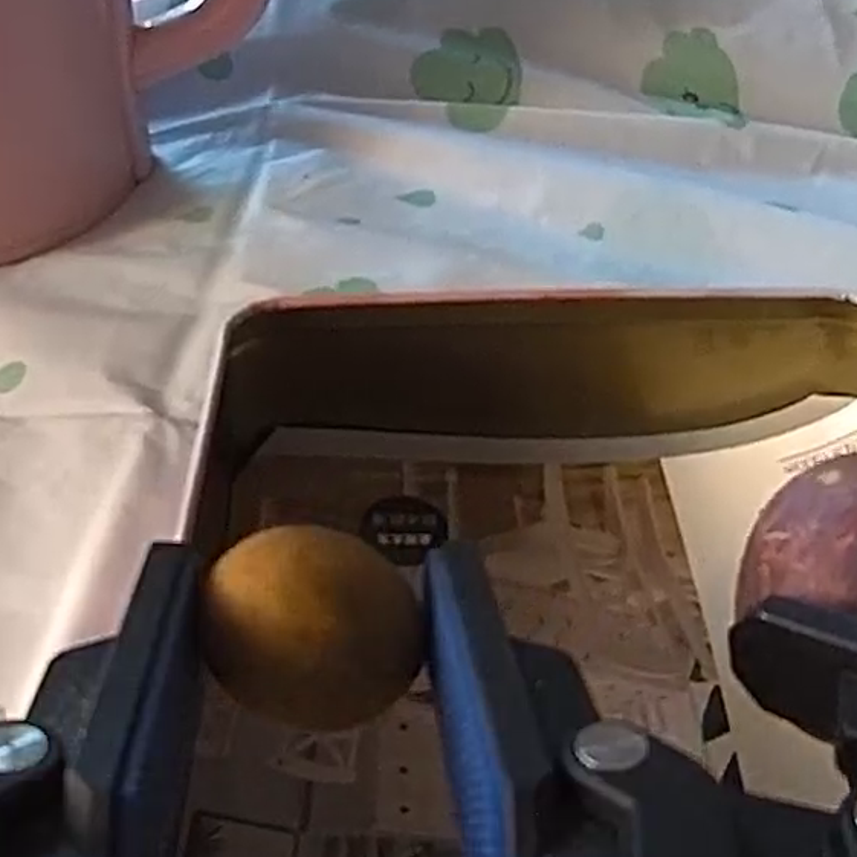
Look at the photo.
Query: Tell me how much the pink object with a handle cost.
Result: I can't tell its price from the photo.
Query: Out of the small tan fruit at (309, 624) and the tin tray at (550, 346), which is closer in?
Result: Should be the small tan fruit.
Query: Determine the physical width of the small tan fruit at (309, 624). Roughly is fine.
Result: Somewhere near 3 centimeters.
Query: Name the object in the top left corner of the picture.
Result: A pink mug
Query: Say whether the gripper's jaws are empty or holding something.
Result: The jaws have a round, brownish-yellow object between them.
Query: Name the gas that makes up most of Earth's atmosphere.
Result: Nitrogen
